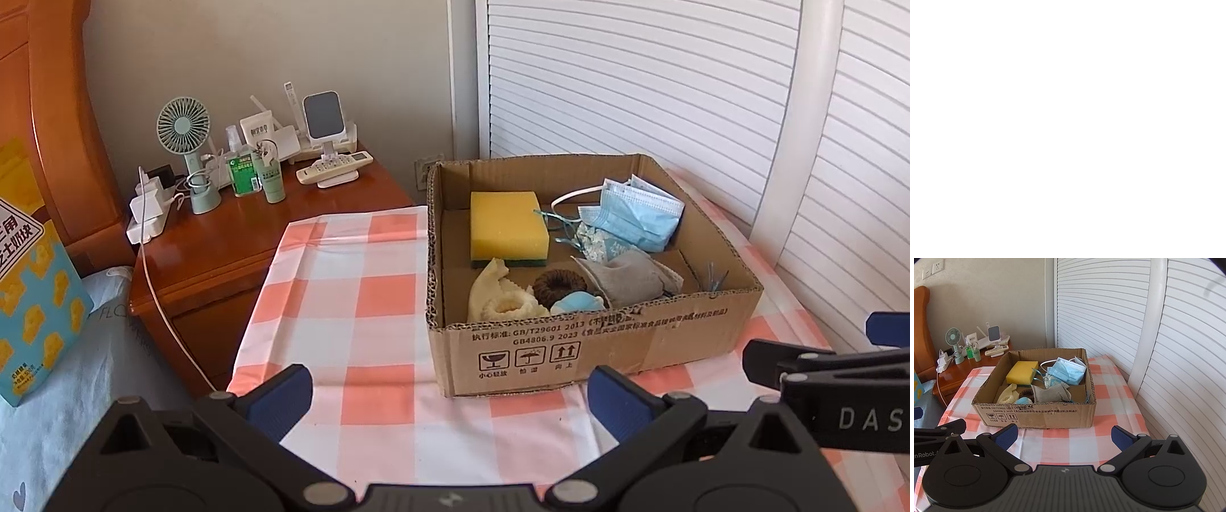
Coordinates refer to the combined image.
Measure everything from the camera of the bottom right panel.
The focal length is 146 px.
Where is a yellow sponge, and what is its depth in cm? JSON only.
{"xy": [1022, 371], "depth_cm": 38.1}
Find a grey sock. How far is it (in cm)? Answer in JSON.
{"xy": [1048, 394], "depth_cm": 31.1}
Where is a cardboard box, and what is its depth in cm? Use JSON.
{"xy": [1038, 416], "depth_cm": 27.0}
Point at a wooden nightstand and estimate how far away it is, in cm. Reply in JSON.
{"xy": [953, 375], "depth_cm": 56.6}
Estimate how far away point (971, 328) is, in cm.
74.6
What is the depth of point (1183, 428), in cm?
26.7
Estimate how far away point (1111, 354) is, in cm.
53.0
